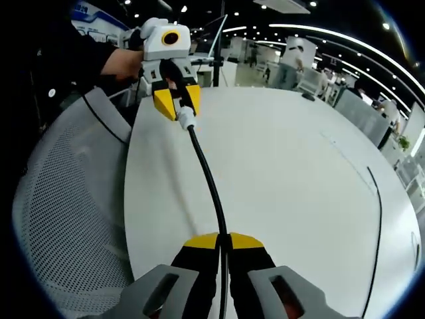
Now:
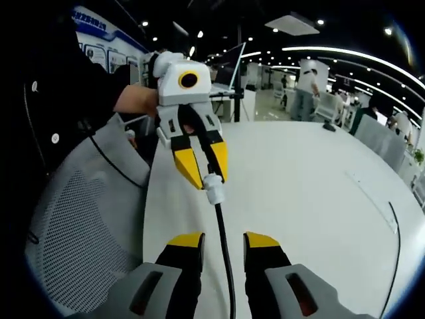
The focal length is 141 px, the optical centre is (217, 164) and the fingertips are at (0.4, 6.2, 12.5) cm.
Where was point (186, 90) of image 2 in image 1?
[168, 47]
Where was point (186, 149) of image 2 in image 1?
[165, 89]
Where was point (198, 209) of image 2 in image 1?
[175, 153]
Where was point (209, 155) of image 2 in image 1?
[184, 94]
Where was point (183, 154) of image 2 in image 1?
[161, 93]
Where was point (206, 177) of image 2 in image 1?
[179, 107]
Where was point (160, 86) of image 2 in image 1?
[145, 44]
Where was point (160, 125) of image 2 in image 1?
[143, 74]
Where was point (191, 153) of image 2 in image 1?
[168, 92]
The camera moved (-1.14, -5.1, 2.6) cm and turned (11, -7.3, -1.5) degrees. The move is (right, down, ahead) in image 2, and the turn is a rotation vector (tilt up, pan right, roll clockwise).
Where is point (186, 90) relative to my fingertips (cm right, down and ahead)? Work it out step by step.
In image 1: (168, 47)
Lens distortion: too large to triangulate
Depth by eye ≈ 16.7 cm
Right of the camera ≈ -4.2 cm
Down from the camera ≈ -9.9 cm
From the fingertips = (right, down, depth) - fingertips = (-4.2, -9.9, 16.7) - (0.4, 6.2, 12.5) = (-4.6, -16.1, 4.2) cm
Is that point where the fingertips would close? no
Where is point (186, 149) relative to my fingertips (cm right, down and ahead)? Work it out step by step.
In image 1: (165, 89)
Lens distortion: too large to triangulate
Depth by eye ≈ 15.8 cm
Right of the camera = (x - centre x) × depth / focal length = (186 - 217) × 15.8 / 141 = -3.5 cm
Down from the camera = (y - centre y) × depth / focal length = (149 - 164) × 15.8 / 141 = -1.7 cm
From the fingertips = (right, down, depth) - fingertips = (-3.5, -1.7, 15.8) - (0.4, 6.2, 12.5) = (-3.9, -7.9, 3.3) cm
Is that point where the fingertips would close? no
